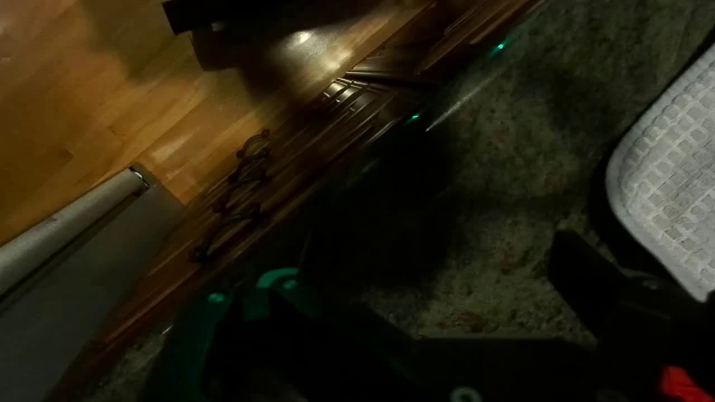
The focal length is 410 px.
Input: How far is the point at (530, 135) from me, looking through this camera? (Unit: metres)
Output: The depth is 0.325 metres.
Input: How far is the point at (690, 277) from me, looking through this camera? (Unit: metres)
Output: The depth is 0.342 metres.
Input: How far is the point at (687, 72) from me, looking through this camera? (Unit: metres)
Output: The depth is 0.325 metres.
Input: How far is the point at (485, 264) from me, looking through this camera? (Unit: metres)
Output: The depth is 0.356 metres.
